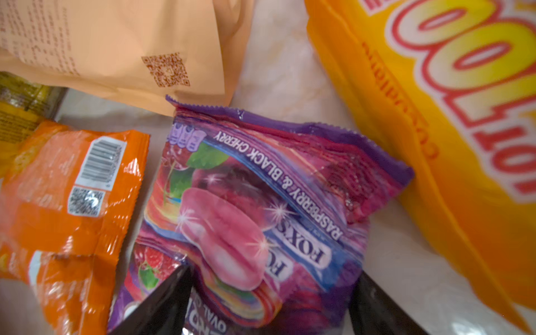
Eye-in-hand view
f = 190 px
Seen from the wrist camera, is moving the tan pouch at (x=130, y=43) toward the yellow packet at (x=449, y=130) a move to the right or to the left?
Right
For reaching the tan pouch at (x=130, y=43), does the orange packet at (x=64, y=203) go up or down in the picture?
Up
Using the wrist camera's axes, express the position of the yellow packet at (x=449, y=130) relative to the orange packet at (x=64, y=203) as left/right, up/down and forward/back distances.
Right: 6.9 inches, up: 1.2 inches, back: 2.4 inches
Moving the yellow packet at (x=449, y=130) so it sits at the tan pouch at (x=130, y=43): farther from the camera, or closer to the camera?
Farther
